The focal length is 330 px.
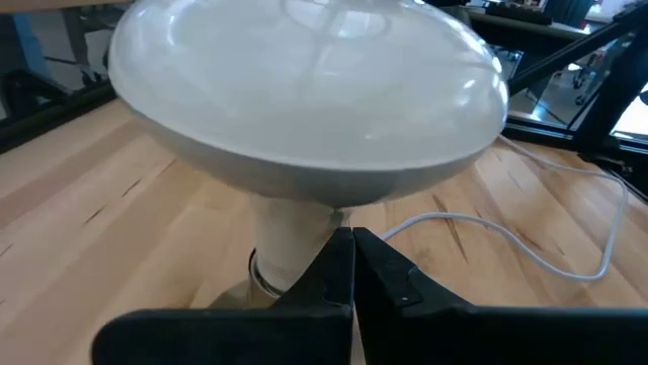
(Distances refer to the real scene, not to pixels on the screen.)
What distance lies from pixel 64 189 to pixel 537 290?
0.41 m

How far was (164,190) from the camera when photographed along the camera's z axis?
303 millimetres

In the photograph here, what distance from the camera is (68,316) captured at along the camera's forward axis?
192 mm

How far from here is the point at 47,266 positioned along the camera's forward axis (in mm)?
217

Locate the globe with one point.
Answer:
(303, 91)

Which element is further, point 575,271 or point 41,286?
point 575,271

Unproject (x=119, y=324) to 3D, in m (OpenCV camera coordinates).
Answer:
(-0.022, 0.015, 0.035)

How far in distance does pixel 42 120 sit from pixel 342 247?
411 millimetres

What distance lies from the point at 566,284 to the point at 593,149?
15.35 inches

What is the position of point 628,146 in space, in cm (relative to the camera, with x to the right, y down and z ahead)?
(51.3, -6.6, 55.1)

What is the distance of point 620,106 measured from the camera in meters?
0.51

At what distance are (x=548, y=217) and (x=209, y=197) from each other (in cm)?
37.1

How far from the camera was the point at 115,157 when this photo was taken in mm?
331

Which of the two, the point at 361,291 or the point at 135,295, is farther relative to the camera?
the point at 135,295

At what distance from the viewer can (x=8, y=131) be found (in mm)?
315

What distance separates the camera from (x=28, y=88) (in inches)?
14.48

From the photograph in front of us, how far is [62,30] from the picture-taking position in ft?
7.12

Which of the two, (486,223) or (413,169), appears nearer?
(413,169)
